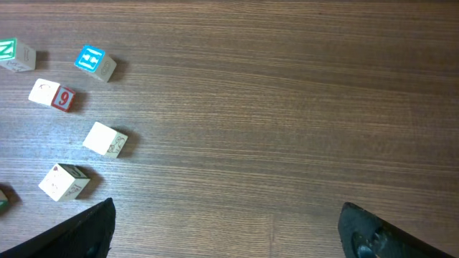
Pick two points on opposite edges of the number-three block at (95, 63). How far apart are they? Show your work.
Real size ≈ 3.3 cm
Edge pixels: (89, 74), (102, 51)
Size in the image = √((102 - 89)² + (74 - 51)²) = 26 px
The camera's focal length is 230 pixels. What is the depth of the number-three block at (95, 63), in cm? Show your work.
Distance = focal length · real size / size in the image = 230 · 3.3 / 26 = 29.2 cm
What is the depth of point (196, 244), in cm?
25.9
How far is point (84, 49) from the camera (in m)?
0.289
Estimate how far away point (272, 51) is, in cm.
31.4
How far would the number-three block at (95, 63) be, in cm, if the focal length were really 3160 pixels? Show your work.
Distance = focal length · real size / size in the image = 3160 · 3.3 / 26 = 401.1 cm
